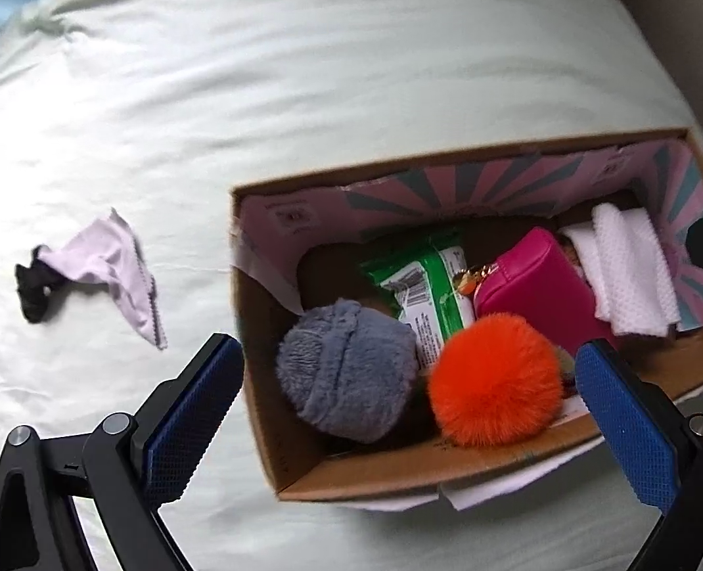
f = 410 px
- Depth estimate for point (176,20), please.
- 38.3 centimeters
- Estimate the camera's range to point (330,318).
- 22.4 centimeters
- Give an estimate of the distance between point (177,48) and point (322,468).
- 43.5 centimeters
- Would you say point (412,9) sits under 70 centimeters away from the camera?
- yes
